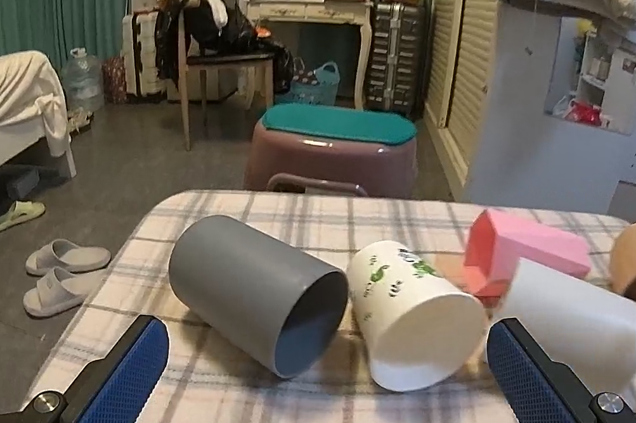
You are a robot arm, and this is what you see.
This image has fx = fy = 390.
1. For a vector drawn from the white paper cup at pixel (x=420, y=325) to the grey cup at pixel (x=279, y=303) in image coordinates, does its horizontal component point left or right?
left
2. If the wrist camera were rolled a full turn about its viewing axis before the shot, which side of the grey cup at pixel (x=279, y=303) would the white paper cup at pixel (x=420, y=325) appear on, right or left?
right
